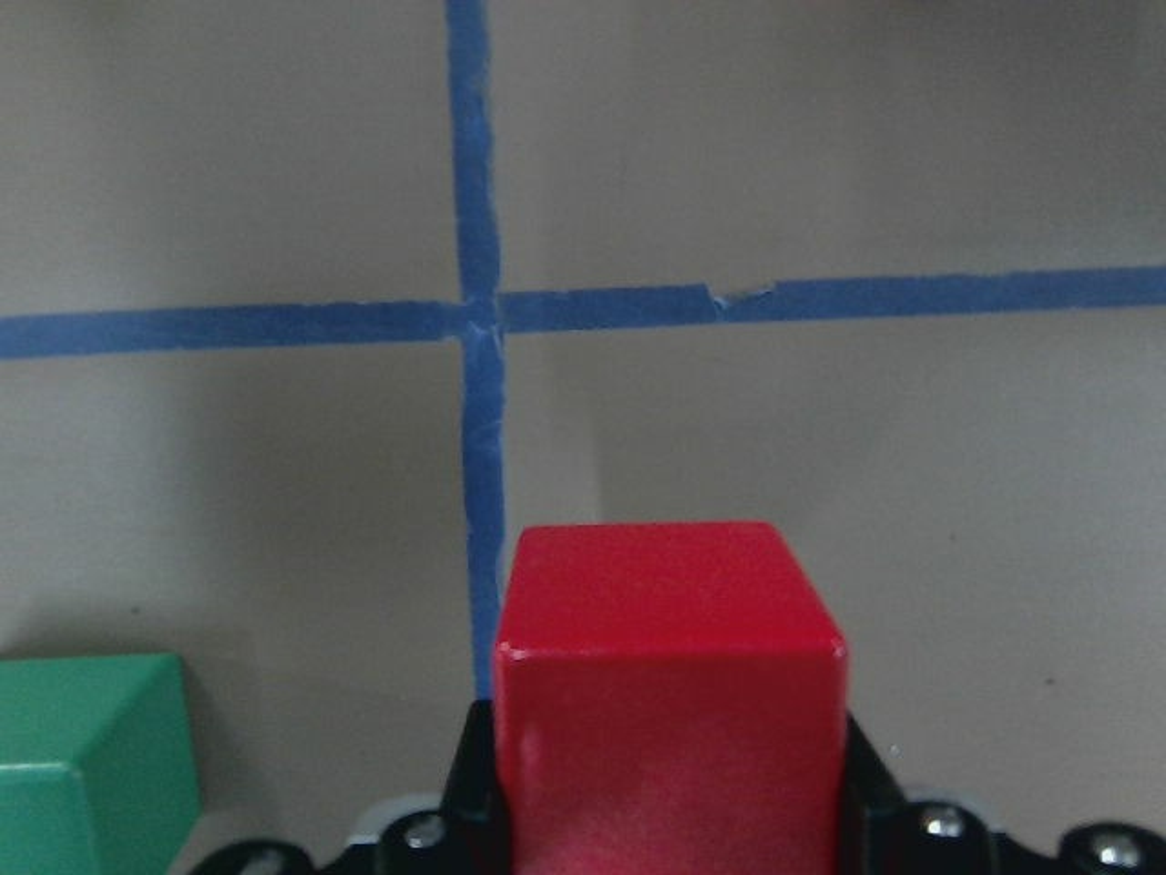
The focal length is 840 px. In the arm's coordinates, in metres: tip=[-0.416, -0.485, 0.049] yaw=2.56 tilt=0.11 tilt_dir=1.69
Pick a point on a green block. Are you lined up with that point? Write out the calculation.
Green block: at (99, 788)
Spot straight below the gripper: (619, 613)
Error right in the image ≈ -0.112 m
Error up in the image ≈ -0.015 m
Image right, in the arm's axes = (cos(yaw), sin(yaw)) = (cos(2.56), sin(2.56)) = (-0.836, 0.549)
Image up, in the arm's axes = (-sin(yaw), cos(yaw)) = (-0.549, -0.836)
Move = error right * image right + error up * image up = -0.112 * (-0.836, 0.549) + (-0.015) * (-0.549, -0.836) = (0.102, -0.049) m
Target = tip + move = (-0.416, -0.485) + (0.102, -0.049) = (-0.314, -0.534) m
Length of the move = sqrt(0.102^2 + (-0.049)^2) = 0.113 m
Lined up (within 0.02 m)? 0.113 >= 0.02, so no
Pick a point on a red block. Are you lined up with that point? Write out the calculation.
Red block: at (669, 657)
Spot straight below the gripper: (619, 613)
Error right in the image ≈ -0.003 m
Error up in the image ≈ 0.037 m (as if seen from straight overhead; perspective puts the point's pixel below the landing spot)
Image right, in the arm's axes = (cos(yaw), sin(yaw)) = (cos(2.56), sin(2.56)) = (-0.836, 0.549)
Image up, in the arm's axes = (-sin(yaw), cos(yaw)) = (-0.549, -0.836)
Move = error right * image right + error up * image up = -0.003 * (-0.836, 0.549) + 0.037 * (-0.549, -0.836) = (-0.018, -0.033) m
Target = tip + move = (-0.416, -0.485) + (-0.018, -0.033) = (-0.434, -0.518) m
Length of the move = sqrt((-0.018)^2 + (-0.033)^2) = 0.038 m
Lined up (within 0.02 m)? 0.038 >= 0.02, so no
